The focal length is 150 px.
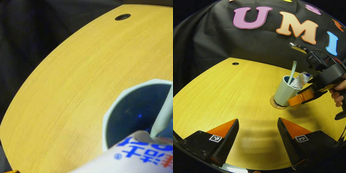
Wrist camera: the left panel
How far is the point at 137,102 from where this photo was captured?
0.103 meters

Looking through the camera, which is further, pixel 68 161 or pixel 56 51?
pixel 56 51

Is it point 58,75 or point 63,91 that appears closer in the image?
point 63,91

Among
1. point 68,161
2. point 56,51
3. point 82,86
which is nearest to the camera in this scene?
point 68,161

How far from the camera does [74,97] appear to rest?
298mm

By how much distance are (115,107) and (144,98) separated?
0.027m

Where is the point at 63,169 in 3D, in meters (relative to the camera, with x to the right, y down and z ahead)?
(-0.062, 0.157, 0.221)

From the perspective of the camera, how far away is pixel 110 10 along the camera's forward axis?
1.795 feet

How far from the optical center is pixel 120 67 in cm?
27.8

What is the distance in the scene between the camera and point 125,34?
354mm

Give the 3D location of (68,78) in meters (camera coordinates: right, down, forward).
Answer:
(-0.046, -0.024, 0.349)

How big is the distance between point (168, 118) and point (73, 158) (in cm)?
19.5

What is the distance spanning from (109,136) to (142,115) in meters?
0.041

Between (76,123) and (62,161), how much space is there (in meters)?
0.083

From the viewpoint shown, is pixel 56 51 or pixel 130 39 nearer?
pixel 130 39

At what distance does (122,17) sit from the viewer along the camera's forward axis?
1.462 feet

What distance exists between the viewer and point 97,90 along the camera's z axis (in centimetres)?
27.2

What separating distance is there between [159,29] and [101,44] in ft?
0.507

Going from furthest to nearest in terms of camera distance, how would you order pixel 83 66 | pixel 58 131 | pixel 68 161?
pixel 83 66 → pixel 58 131 → pixel 68 161

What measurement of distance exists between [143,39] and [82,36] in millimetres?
217

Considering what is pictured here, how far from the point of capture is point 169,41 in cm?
26.3

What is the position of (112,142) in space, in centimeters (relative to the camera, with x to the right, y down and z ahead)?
(1.6, 4.5, 9.4)

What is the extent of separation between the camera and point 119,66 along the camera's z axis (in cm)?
28.1
